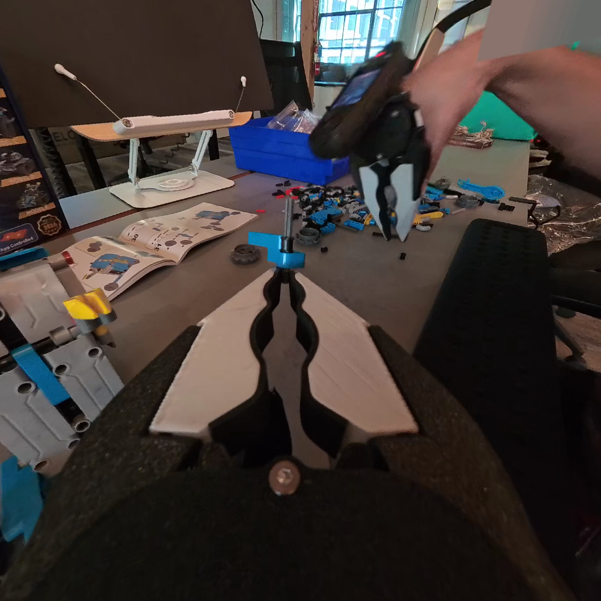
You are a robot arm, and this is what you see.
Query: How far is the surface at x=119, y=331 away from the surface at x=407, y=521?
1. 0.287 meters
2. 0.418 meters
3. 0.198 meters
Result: 1
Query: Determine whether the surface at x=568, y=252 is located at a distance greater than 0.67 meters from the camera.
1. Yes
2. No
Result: 1
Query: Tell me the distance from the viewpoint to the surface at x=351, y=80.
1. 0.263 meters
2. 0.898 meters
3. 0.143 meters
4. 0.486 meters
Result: 1
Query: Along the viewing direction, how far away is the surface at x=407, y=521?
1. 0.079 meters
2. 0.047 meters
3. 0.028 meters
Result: 2
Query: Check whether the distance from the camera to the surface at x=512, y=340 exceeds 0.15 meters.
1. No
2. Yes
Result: 2
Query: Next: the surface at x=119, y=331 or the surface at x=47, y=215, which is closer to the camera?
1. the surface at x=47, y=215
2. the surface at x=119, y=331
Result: 2
